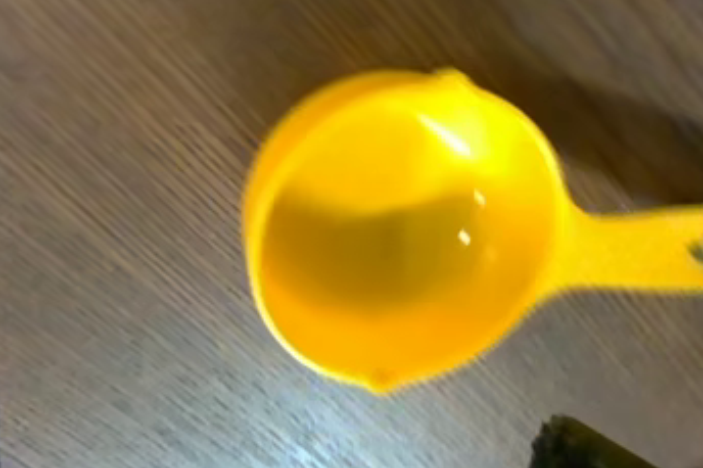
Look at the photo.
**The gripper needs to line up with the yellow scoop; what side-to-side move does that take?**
Right: 3.4 centimeters

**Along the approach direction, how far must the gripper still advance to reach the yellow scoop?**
Approximately 6.7 centimeters

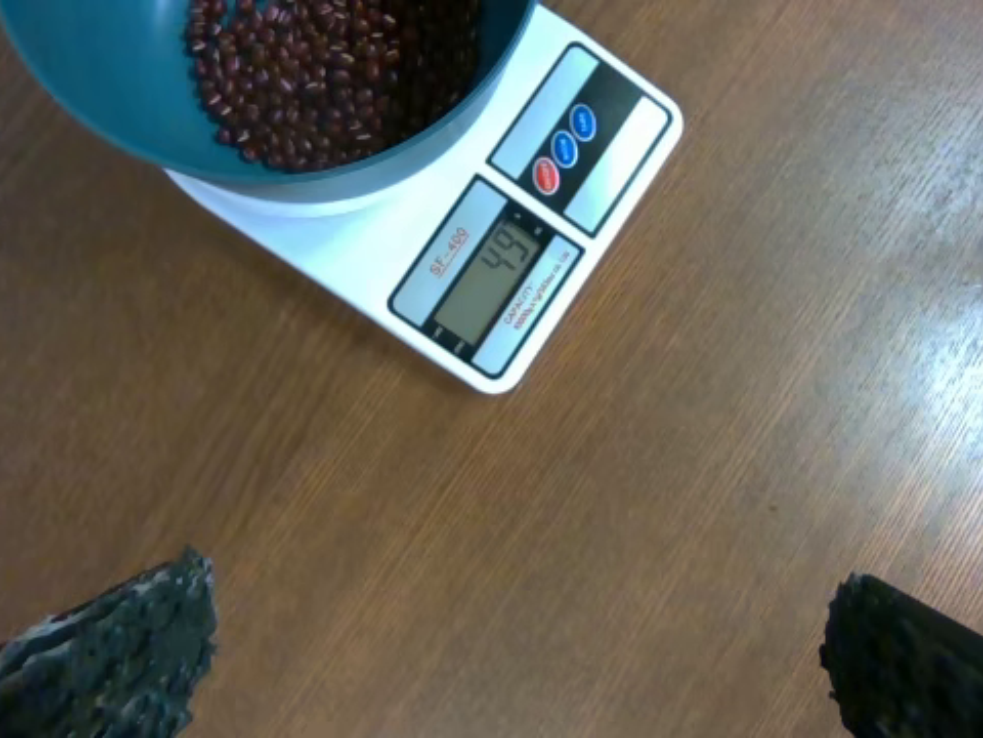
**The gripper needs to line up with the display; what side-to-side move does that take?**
Left: 0.9 centimeters

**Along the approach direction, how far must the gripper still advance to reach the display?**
Approximately 20.3 centimeters

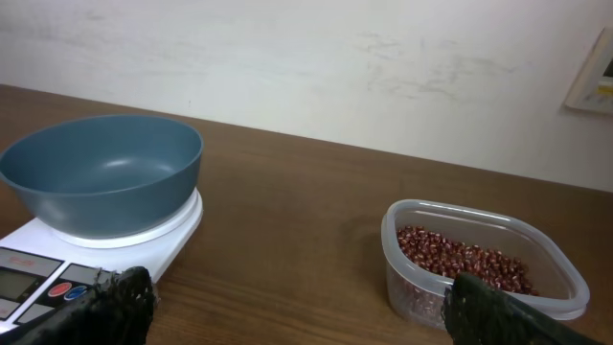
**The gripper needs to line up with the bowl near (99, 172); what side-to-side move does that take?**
Left: 23.8 centimeters

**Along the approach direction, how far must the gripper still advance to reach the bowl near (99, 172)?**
Approximately 25.0 centimeters

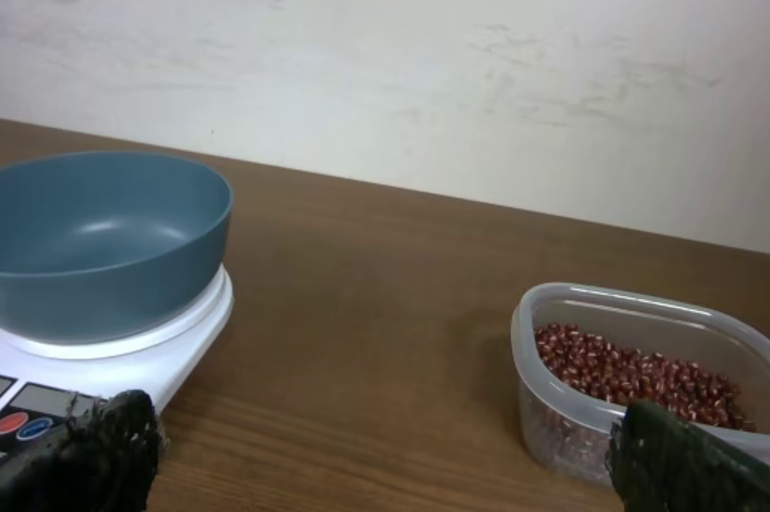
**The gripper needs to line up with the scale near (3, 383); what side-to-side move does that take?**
Left: 22.0 centimeters

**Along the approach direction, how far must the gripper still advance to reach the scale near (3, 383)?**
Approximately 14.0 centimeters

